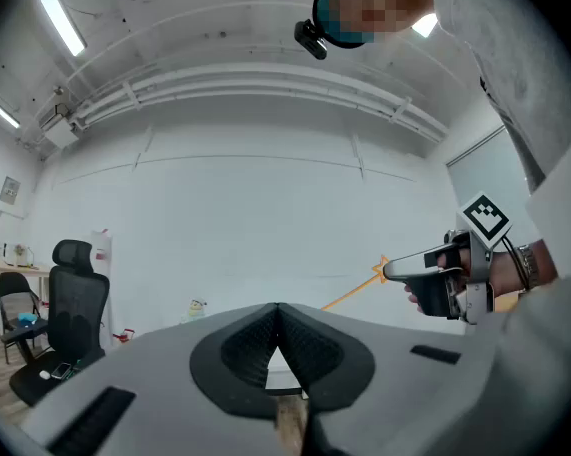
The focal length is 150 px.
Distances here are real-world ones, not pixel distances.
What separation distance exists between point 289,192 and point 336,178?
1.606 feet

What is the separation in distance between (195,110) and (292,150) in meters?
1.320

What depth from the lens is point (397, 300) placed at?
1.173 metres

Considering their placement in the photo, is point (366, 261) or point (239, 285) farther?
point (366, 261)

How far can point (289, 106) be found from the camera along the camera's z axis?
60.30 inches

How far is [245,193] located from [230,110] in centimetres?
112.9

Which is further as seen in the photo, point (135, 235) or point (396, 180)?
point (396, 180)

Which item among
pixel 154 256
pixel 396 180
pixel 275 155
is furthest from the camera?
pixel 396 180

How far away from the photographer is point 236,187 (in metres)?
1.196

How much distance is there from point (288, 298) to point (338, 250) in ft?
1.810

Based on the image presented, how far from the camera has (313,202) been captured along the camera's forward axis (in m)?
1.264

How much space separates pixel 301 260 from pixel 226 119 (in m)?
1.640

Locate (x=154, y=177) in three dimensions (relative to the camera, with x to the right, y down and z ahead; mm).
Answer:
(-1246, -495, 1114)

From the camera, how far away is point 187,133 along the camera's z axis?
127.0cm

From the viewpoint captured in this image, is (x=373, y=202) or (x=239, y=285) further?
(x=373, y=202)

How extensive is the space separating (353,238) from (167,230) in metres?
1.568

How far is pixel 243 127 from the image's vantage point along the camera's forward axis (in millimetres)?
1361

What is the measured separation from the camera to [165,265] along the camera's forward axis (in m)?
0.969

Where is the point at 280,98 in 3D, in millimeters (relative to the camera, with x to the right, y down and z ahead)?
(-40, -1626, 1556)

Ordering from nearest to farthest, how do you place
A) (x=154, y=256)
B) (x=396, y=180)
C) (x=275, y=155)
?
(x=154, y=256)
(x=275, y=155)
(x=396, y=180)

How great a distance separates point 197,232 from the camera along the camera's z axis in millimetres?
1069

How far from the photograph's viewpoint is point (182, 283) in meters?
0.961

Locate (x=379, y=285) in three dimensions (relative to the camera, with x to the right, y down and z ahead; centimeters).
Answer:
(84.0, 50.5, 118.2)
